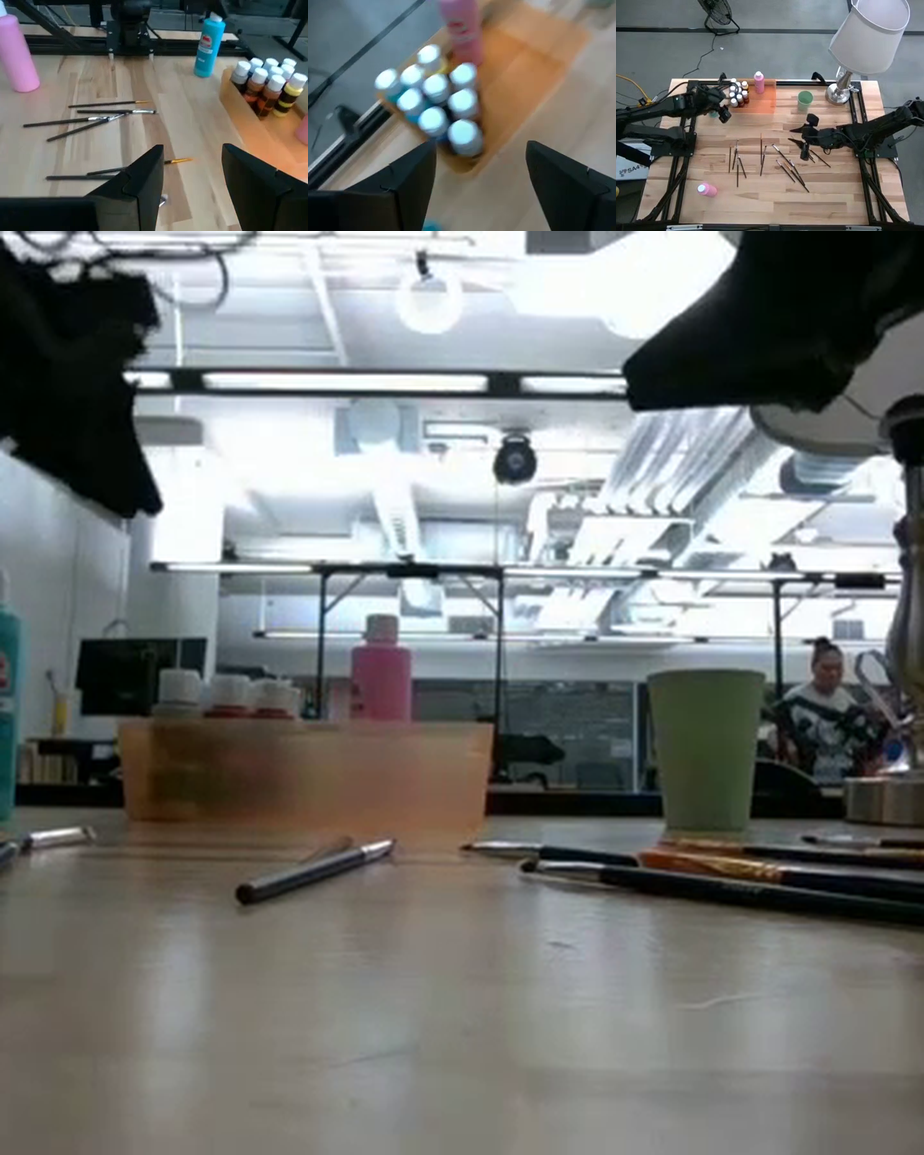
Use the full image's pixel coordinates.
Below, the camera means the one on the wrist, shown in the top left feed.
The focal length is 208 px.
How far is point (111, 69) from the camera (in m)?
0.52
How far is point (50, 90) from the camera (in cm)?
42.8
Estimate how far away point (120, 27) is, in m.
0.53
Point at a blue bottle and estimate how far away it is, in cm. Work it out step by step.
Position in the image: (210, 45)
Edges: (199, 42), (219, 48)
Size in pixels = sqrt((219 - 199)^2 + (48 - 42)^2) = 21 px
True size ≈ 5.1 cm
Depth = focal length * true size / size in pixels = 208 * 5.1 / 21 = 50.5 cm
